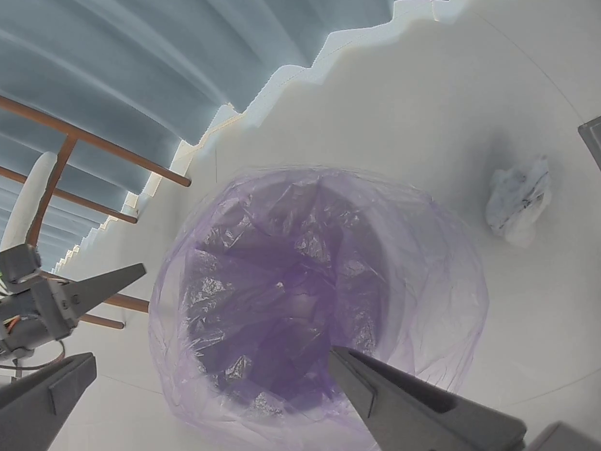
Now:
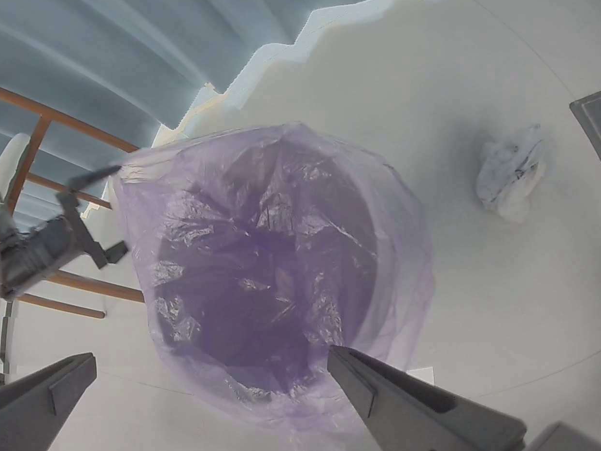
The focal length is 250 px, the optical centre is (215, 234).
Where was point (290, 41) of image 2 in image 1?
[308, 64]
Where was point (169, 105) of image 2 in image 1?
[190, 122]
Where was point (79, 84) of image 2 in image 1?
[104, 102]
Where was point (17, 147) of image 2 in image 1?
[45, 166]
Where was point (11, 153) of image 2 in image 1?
[40, 171]
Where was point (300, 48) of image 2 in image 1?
[317, 70]
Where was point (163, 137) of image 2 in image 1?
[184, 152]
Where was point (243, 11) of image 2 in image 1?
[262, 34]
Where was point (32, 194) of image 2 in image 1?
[59, 207]
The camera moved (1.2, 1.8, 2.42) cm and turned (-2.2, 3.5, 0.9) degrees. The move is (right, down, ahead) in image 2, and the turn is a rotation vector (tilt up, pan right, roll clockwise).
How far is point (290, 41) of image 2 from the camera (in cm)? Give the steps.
Same point in image 1: (308, 64)
Lens distortion: too large to triangulate
Depth ≈ 50.1 cm
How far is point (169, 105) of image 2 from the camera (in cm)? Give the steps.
Same point in image 1: (190, 122)
Lens distortion: too large to triangulate
Depth ≈ 69.7 cm
